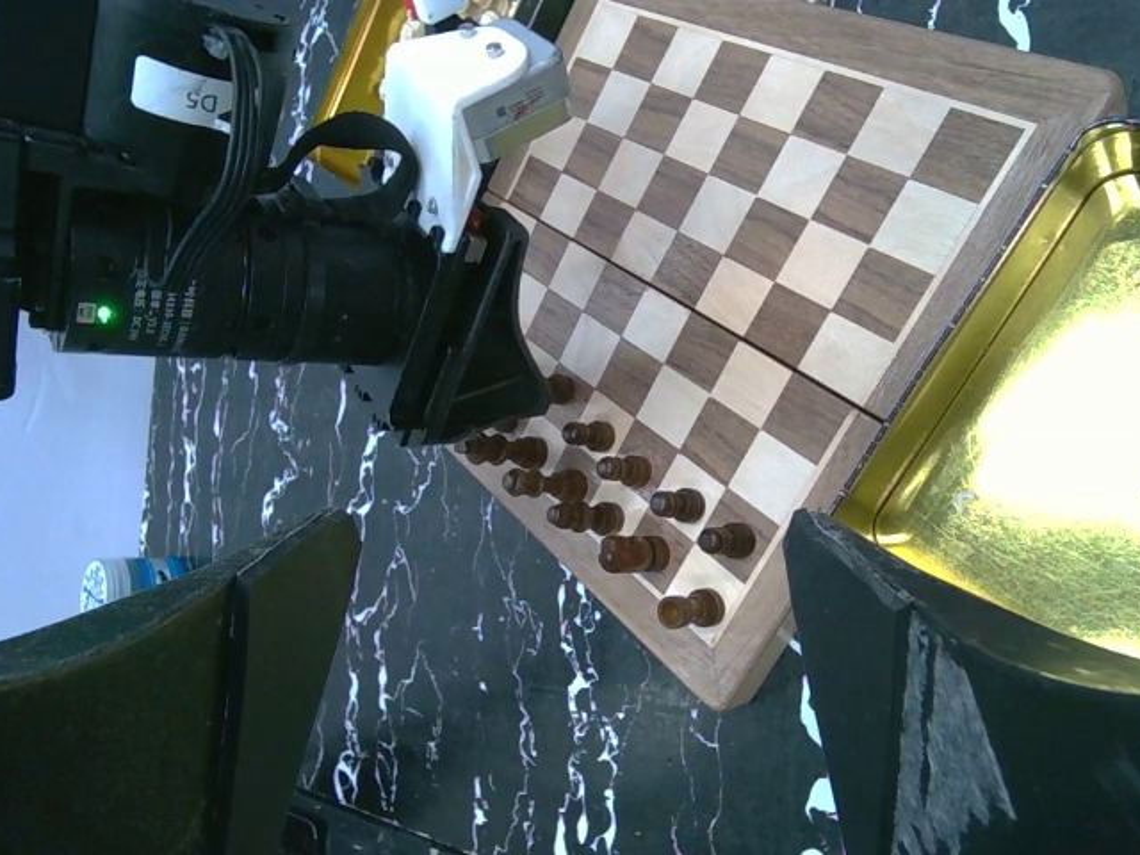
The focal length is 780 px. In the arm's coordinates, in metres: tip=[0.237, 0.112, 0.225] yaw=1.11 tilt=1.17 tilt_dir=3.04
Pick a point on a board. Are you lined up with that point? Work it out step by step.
Board: at (770, 200)
Going straight down, the gripper lands at: (915, 544)
Error right in the image ≈ -0.045 m
Error up in the image ≈ 0.153 m
Image right, in the arm's axes = (cos(yaw), sin(yaw)) = (cos(1.11), sin(1.11)) = (0.445, 0.896)
Image up, in the arm's axes = (-sin(yaw), cos(yaw)) = (-0.896, 0.445)
Move = error right · image right + error up · image up = -0.045 · (0.445, 0.896) + 0.153 · (-0.896, 0.445) = (-0.157, 0.028) m
Target = tip + move = (0.237, 0.112) + (-0.157, 0.028) = (0.080, 0.140) m
Length of the move = √((-0.157)² + 0.028²) = 0.159 m
Lined up (within 0.02 m)? 0.159 ≥ 0.02, so no
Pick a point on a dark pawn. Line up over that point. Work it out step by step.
Dark pawn: at (697, 610)
Going straight down, the gripper lands at: (915, 544)
Error right in the image ≈ -0.082 m
Error up in the image ≈ -0.026 m
Image right, in the arm's axes = (cos(yaw), sin(yaw)) = (cos(1.11), sin(1.11)) = (0.445, 0.896)
Image up, in the arm's axes = (-sin(yaw), cos(yaw)) = (-0.896, 0.445)
Move = error right · image right + error up · image up = -0.082 · (0.445, 0.896) + (-0.026) · (-0.896, 0.445) = (-0.013, -0.085) m
Target = tip + move = (0.237, 0.112) + (-0.013, -0.085) = (0.224, 0.027) m
Length of the move = √((-0.013)² + (-0.085)²) = 0.086 m
Lined up before the move (within 0.02 m)? 0.086 ≥ 0.02, so no
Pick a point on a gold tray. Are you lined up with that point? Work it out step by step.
Gold tray: at (1112, 476)
Going straight down, the gripper lands at: (915, 544)
Error right in the image ≈ 0.070 m
Error up in the image ≈ 0.023 m
Image right, in the arm's axes = (cos(yaw), sin(yaw)) = (cos(1.11), sin(1.11)) = (0.445, 0.896)
Image up, in the arm's axes = (-sin(yaw), cos(yaw)) = (-0.896, 0.445)
Move = error right · image right + error up · image up = 0.070 · (0.445, 0.896) + 0.023 · (-0.896, 0.445) = (0.011, 0.073) m
Target = tip + move = (0.237, 0.112) + (0.011, 0.073) = (0.248, 0.185) m
Length of the move = √(0.011² + 0.073²) = 0.074 m
Lined up (within 0.02 m)? 0.074 ≥ 0.02, so no
